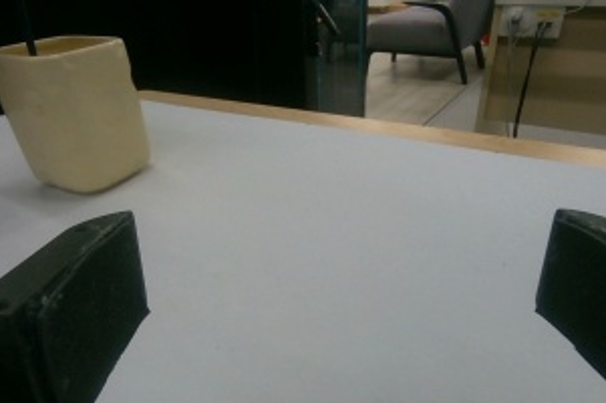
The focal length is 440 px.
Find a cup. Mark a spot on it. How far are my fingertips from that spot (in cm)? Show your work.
Where the fingertips would meet: at (343, 267), depth ≈ 11.2 cm
Cup: at (69, 109), depth ≈ 32.6 cm
Forward = object depth - fingertip depth = 32.6 - 11.2 = 21.4 cm
Right of the fingertips ≈ -18.8 cm
Down from the fingertips ≈ -10.5 cm
Straight-line distance = sqrt(forward^2 + right^2 + down^2) = sqrt(21.4^2 + (-18.8)^2 + (-10.5)^2) = 30.4 cm
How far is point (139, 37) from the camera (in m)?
1.218
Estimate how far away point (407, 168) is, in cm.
38.3
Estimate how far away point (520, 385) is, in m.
0.189
